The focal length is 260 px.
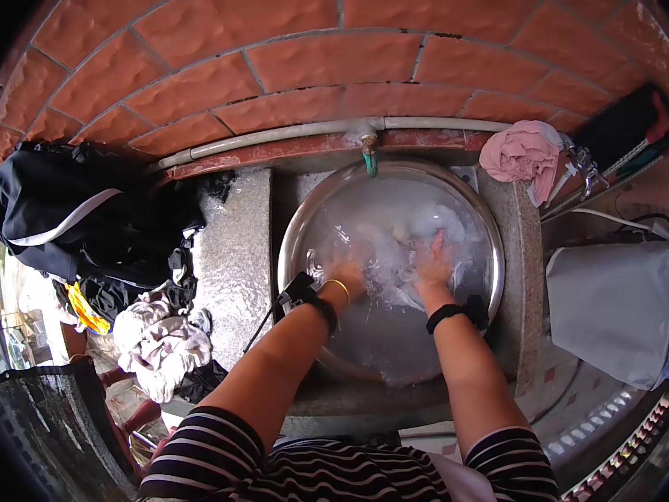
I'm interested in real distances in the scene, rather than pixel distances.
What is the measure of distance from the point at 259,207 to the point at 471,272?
48.6cm

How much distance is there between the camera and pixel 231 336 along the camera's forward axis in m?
0.481

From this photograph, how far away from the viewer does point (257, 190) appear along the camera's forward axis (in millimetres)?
519

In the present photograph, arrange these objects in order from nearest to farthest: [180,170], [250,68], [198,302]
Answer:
1. [250,68]
2. [180,170]
3. [198,302]

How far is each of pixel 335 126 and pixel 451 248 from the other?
1.192 feet

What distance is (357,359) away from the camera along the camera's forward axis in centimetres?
50.5

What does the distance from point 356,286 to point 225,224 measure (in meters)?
0.306

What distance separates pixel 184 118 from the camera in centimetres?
31.8

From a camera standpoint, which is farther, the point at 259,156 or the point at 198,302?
the point at 198,302

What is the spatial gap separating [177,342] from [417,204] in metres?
0.599

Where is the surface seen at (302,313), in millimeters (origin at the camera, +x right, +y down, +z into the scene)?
(-49, 95, 379)

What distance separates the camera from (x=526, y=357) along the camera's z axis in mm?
381

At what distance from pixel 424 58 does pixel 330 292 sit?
39.2 centimetres

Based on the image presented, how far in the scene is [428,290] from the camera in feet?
1.668

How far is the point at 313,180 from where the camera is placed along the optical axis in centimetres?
59.9

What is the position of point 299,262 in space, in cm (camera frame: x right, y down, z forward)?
(-7.2, 2.4, 53.5)

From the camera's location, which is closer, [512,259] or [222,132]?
[222,132]

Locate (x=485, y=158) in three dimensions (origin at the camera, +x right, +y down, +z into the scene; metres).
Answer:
(0.279, -0.174, 0.397)

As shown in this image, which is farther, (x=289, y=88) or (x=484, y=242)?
(x=484, y=242)

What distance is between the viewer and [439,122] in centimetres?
38.6

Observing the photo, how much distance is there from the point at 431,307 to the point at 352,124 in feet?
1.230

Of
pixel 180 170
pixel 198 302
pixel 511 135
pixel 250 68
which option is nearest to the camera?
pixel 250 68

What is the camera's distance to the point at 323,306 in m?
0.423
